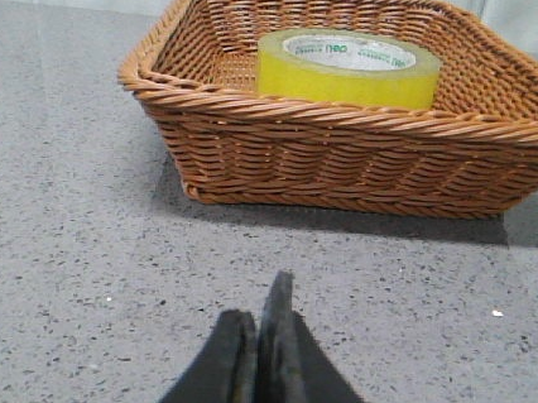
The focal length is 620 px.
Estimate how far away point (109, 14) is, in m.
0.710
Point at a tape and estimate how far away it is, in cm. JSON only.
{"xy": [317, 65], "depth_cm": 34.2}
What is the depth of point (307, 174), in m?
0.302
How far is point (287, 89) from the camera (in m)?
0.345
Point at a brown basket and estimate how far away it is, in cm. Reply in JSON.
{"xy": [508, 123], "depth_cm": 27.3}
